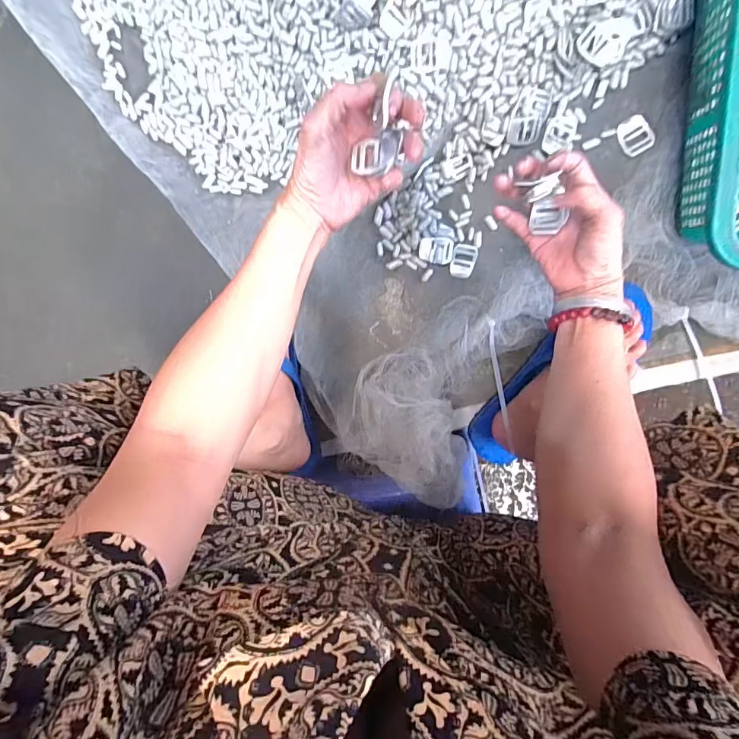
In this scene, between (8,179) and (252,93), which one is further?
(8,179)

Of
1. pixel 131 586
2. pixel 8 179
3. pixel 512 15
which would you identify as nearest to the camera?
pixel 131 586

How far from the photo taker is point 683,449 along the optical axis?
35.9cm

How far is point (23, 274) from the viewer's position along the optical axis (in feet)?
2.016

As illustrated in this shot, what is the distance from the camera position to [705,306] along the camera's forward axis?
0.484 meters

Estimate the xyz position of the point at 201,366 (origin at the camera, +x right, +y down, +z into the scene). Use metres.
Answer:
(-0.119, -0.002, 0.315)

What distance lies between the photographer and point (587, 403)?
35.0cm

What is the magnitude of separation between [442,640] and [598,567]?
0.417 ft

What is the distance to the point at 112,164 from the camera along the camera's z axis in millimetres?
566

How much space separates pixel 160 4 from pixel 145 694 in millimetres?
643

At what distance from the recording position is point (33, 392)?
0.336 metres

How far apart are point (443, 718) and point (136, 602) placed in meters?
0.144

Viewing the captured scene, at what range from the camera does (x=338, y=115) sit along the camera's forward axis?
1.048 feet

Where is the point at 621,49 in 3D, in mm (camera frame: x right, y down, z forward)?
(248, -315, 439)

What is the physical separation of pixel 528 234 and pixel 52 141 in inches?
23.32

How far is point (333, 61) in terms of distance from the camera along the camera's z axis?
0.471 meters

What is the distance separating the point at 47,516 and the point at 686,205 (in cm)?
61.6

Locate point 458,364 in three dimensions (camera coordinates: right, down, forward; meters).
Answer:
(0.105, -0.006, 0.524)

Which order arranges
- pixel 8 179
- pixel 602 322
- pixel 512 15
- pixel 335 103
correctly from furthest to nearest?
pixel 8 179, pixel 512 15, pixel 602 322, pixel 335 103

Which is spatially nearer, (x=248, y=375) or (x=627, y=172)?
(x=248, y=375)

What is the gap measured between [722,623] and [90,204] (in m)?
0.751

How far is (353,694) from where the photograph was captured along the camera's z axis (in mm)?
158

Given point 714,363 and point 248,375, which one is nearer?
point 248,375
